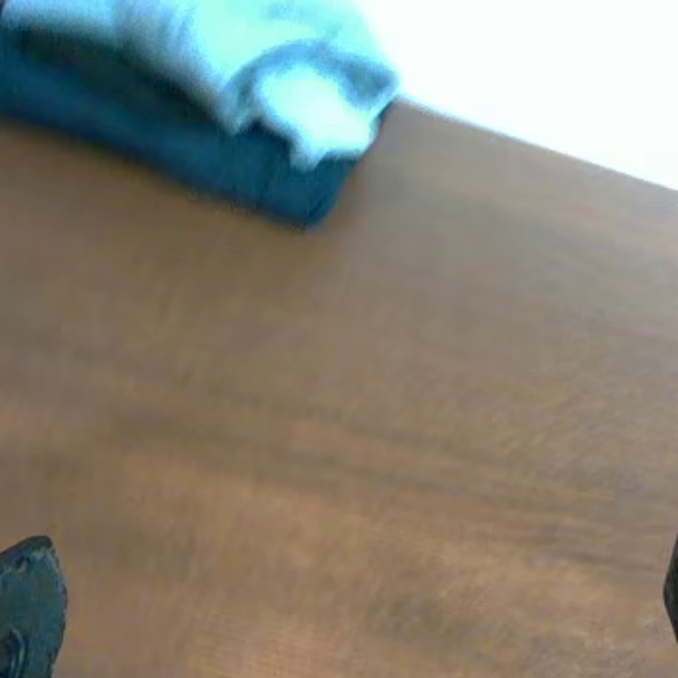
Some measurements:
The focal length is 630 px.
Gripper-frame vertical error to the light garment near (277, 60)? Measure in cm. The gripper's vertical error to the light garment near (277, 60), expressed in its own frame, is 6.4 centimeters up.
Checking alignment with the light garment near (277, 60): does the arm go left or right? With respect to the fingers, the light garment near (277, 60) is located on the left.
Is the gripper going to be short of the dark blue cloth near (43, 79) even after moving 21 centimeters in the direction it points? yes
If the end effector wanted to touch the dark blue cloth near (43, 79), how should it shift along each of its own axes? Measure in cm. In the end effector's frame, the offset from the fingertips to the dark blue cloth near (43, 79) is 18.1 centimeters to the left, 5.5 centimeters up and 30.0 centimeters forward.
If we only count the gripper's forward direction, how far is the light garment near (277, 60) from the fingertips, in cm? To be level with the light garment near (277, 60), the gripper must still advance 28.9 centimeters.
